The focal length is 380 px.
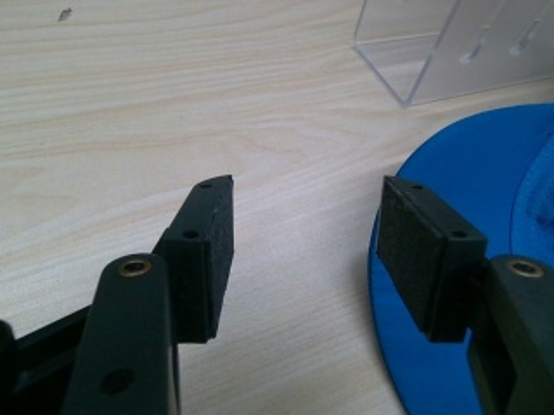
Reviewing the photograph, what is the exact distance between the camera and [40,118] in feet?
0.601

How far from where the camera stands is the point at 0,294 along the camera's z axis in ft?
0.441

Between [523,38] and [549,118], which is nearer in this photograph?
[549,118]

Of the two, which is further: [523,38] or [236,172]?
[523,38]

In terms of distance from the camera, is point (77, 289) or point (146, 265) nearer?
point (146, 265)

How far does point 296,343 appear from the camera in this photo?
0.450 ft

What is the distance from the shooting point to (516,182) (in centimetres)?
16.0

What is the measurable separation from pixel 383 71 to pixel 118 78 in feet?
0.518

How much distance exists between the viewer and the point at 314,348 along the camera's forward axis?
13.7cm

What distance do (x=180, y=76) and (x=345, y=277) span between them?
144 mm

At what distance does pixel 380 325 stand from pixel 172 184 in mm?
106

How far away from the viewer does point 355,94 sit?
8.80 inches

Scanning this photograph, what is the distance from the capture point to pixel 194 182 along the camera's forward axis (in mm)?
172

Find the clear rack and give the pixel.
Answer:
[476,42]

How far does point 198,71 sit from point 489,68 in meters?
0.171

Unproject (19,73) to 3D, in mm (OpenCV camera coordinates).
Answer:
(-136, -71, 199)

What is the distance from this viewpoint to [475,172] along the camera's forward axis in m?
0.152

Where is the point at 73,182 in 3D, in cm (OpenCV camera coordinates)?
(-8.9, -1.1, 16.5)
